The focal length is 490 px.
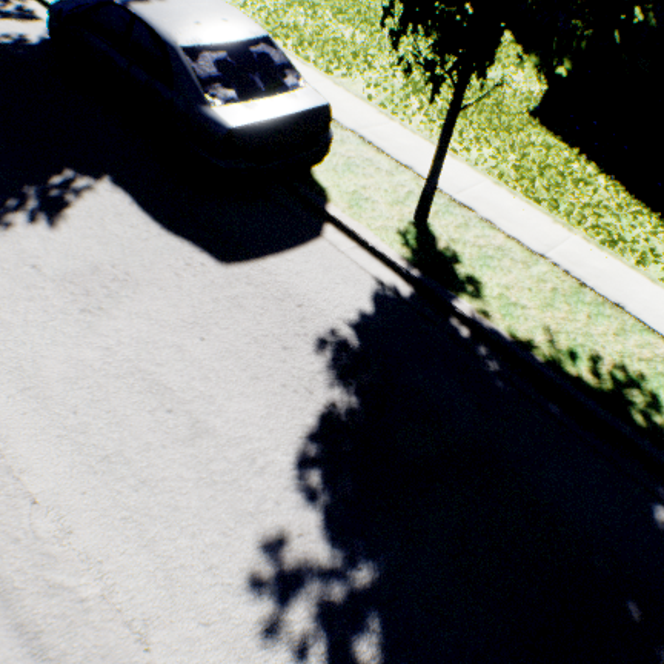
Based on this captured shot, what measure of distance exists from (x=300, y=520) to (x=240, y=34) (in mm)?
5893

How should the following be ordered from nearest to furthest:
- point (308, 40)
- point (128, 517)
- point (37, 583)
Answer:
point (37, 583)
point (128, 517)
point (308, 40)

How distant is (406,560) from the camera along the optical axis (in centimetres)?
379

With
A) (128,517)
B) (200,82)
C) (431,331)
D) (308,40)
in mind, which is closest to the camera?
(128,517)

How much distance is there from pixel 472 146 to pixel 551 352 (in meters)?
5.50

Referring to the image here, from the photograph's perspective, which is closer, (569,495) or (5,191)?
(569,495)

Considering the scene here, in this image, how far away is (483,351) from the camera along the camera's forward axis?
220 inches

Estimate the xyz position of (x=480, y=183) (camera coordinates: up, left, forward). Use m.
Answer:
(2.54, -2.57, 8.26)

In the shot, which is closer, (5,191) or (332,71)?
(5,191)

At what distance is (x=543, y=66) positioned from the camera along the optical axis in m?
5.48

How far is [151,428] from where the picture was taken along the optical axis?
170 inches

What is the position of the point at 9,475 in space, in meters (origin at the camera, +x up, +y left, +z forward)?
(-1.06, 2.32, 3.90)

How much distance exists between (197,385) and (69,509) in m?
1.37

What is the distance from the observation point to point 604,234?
312 inches

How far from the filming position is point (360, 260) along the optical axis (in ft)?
21.0

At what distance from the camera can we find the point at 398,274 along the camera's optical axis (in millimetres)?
6337

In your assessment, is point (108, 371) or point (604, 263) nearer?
point (108, 371)

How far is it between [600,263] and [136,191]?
21.7ft

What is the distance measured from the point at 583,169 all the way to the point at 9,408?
395 inches

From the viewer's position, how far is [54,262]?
18.0ft

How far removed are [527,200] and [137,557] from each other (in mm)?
7584

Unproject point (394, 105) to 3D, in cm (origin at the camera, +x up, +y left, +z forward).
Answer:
(452, -129, 988)

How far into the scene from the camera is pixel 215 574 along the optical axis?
11.7 feet
